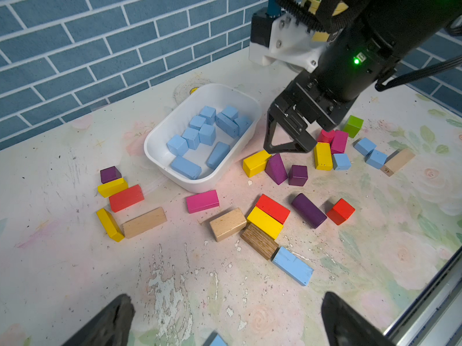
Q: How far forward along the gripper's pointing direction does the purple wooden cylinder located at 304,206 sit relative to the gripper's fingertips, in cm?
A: 23.2cm.
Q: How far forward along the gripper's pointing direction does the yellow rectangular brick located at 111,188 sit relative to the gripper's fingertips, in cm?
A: 27.5cm.
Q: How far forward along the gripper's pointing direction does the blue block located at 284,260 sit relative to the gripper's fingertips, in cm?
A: 16.8cm.
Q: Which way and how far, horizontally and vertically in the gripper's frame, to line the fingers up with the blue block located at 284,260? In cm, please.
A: 9.6cm to the right and 15.6cm down.
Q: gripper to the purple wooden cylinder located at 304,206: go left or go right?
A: Right.
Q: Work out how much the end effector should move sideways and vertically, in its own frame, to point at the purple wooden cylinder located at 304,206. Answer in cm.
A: 14.1cm to the right and 10.0cm down.
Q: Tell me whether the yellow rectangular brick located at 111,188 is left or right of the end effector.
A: Left.
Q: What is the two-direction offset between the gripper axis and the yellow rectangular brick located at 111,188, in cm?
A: 22.3cm to the left and 8.8cm down.
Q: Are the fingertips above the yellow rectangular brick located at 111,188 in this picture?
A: No.
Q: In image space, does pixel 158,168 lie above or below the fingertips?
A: Above.
